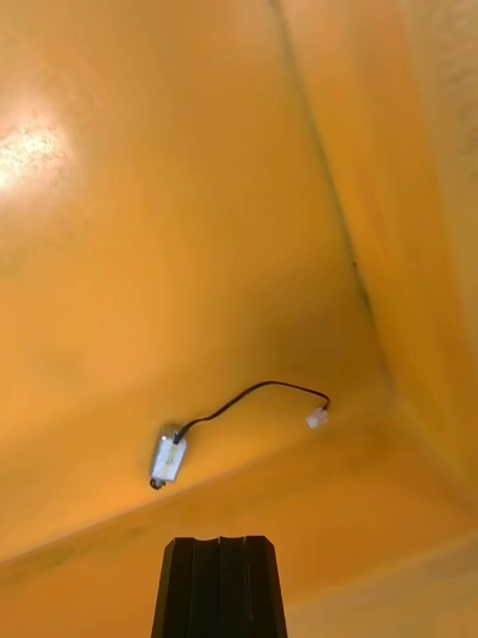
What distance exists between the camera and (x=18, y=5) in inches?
5.35

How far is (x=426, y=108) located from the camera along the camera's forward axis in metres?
0.098

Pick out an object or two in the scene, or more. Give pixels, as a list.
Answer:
- black cable (230,403)

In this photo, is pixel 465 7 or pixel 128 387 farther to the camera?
pixel 128 387

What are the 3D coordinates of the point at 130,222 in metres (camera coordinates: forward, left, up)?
(0.162, 0.037, 0.033)

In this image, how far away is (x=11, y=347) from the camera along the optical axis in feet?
0.566

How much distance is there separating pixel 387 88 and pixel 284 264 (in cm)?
7.6

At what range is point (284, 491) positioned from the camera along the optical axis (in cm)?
18.9

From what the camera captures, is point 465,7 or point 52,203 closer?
point 465,7

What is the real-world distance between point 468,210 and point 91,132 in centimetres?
11.2

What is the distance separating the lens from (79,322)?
0.172 m

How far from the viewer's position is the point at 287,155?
0.529ft

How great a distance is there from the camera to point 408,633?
0.264m

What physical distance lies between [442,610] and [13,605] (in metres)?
0.165

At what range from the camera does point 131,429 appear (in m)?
0.192

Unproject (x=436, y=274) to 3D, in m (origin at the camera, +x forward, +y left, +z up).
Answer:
(0.123, -0.050, 0.011)

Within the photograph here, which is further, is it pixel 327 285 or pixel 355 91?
pixel 327 285
